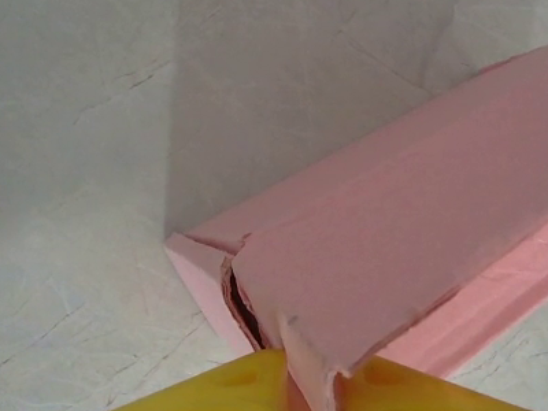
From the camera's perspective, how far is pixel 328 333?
73mm

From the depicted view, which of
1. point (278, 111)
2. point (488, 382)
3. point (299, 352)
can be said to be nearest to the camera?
point (299, 352)

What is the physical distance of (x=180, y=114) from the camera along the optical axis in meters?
0.194

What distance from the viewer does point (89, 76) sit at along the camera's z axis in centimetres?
18.6

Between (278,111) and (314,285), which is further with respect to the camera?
(278,111)

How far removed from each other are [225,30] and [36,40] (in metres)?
0.065

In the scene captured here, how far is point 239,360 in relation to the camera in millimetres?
86

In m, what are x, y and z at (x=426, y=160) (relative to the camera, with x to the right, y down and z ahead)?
(0.029, -0.008, 0.101)

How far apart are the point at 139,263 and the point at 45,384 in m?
0.048

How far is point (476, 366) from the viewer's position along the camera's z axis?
9.04 inches

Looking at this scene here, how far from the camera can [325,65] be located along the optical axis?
21.0 cm

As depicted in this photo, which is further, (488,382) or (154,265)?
(488,382)

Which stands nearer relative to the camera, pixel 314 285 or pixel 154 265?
pixel 314 285

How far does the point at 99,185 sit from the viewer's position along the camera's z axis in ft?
0.612

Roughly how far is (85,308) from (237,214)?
60 mm

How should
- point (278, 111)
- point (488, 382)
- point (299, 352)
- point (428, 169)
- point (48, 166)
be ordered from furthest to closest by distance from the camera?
point (488, 382)
point (278, 111)
point (48, 166)
point (428, 169)
point (299, 352)

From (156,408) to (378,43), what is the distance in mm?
182

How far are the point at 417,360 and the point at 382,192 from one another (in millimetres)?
35

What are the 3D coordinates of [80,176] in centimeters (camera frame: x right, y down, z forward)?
(-6.5, -1.0, 18.5)

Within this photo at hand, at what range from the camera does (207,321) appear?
0.644 ft

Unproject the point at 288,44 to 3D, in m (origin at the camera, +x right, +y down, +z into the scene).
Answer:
(0.006, -0.063, 0.206)

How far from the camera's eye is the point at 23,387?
0.591 feet

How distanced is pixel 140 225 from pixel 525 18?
7.66 inches
